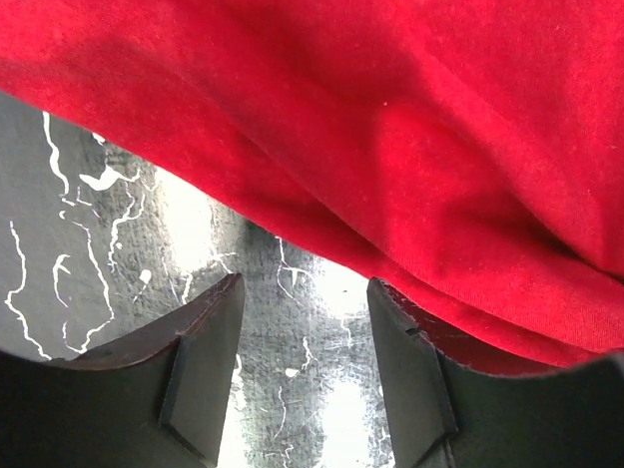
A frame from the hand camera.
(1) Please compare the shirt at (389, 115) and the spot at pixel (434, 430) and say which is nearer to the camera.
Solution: The spot at pixel (434, 430)
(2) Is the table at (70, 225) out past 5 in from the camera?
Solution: Yes
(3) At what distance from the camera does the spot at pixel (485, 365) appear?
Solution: Approx. 2.8 in
